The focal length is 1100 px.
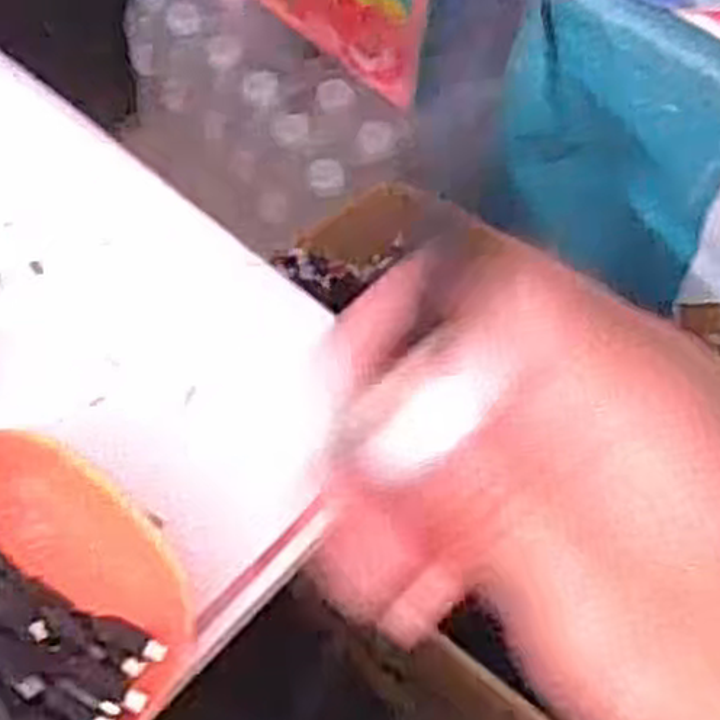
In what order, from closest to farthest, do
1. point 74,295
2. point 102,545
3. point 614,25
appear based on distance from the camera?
1. point 102,545
2. point 74,295
3. point 614,25

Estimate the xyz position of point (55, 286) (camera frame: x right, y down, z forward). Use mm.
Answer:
(-145, -35, 515)

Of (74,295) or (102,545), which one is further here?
(74,295)

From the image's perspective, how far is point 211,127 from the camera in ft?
3.397

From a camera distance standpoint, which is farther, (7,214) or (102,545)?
(7,214)

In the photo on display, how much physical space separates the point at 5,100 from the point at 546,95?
1.073ft

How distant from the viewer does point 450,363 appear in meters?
0.198

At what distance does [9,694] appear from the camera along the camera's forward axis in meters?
0.393

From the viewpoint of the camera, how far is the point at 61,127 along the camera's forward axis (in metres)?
0.570

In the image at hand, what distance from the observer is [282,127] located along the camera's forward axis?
954 mm

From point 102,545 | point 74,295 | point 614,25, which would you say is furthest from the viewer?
point 614,25

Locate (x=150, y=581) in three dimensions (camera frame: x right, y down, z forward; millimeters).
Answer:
(-85, 89, 449)

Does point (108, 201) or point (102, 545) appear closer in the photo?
point (102, 545)

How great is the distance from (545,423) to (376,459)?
0.100 ft

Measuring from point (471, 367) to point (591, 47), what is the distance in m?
0.475

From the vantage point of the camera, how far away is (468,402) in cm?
19.8

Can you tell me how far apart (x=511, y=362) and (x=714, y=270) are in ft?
1.728

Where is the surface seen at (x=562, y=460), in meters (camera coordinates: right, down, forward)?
(0.036, 0.018, 0.201)

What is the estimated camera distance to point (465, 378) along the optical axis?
19.8cm

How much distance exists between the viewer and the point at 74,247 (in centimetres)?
52.6

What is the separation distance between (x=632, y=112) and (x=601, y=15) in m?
0.064

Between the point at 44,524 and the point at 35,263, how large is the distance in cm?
13.6

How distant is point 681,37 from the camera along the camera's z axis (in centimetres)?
58.8
